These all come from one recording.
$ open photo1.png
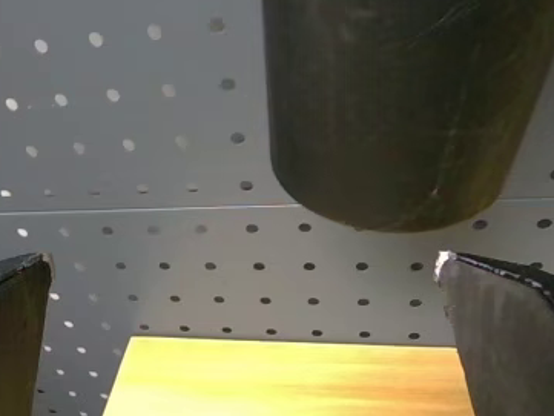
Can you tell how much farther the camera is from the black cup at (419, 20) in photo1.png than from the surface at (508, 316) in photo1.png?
0.030 meters.
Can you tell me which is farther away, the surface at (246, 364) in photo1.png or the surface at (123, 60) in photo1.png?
The surface at (246, 364) in photo1.png.
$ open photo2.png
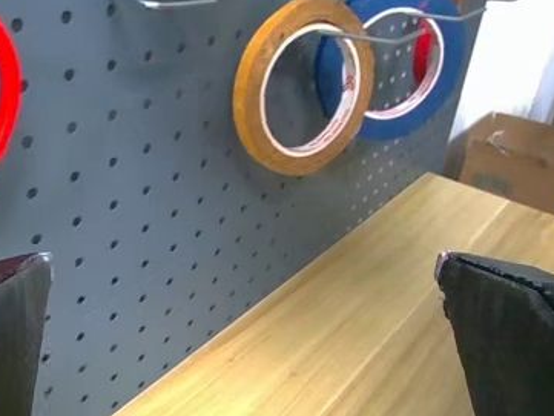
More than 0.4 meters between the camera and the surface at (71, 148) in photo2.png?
Nope.
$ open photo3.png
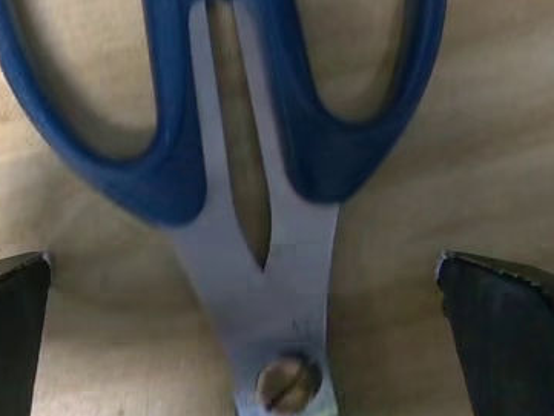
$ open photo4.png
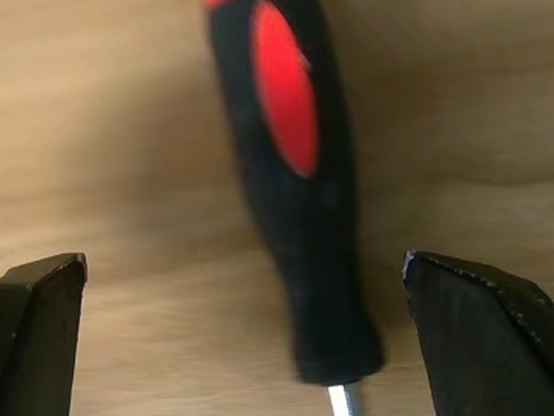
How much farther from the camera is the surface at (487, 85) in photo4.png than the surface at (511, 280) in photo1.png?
0.046 meters.
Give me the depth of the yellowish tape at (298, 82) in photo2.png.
0.399 meters.
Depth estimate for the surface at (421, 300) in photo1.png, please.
0.303 meters.
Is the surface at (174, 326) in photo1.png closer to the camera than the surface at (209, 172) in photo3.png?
Nope.
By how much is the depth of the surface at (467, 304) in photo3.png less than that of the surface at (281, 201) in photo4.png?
0.024 meters.
